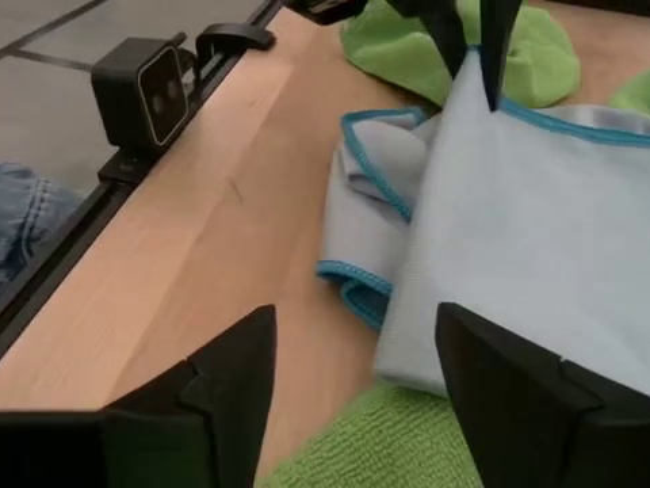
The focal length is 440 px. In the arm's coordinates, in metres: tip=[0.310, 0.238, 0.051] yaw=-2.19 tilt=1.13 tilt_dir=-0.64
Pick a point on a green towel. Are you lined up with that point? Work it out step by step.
Green towel: at (400, 441)
Going straight down, the gripper lands at: (336, 411)
Gap right in the picture ≈ 0.018 m
Gap up in the picture ≈ -0.013 m
Picture right, in the arm's axes = (cos(yaw), sin(yaw)) = (cos(-2.19), sin(-2.19)) = (-0.580, -0.814)
Picture up, in the arm's axes = (-sin(yaw), cos(yaw)) = (0.814, -0.580)
Move = gap right * picture right + gap up * picture up = 0.018 * (-0.580, -0.814) + (-0.013) * (0.814, -0.580) = (-0.021, -0.007) m
Target = tip + move = (0.310, 0.238) + (-0.021, -0.007) = (0.289, 0.231) m
Distance to move = sqrt((-0.021)^2 + (-0.007)^2) = 0.022 m
Lined up (within 0.02 m)? 0.022 >= 0.02, so no
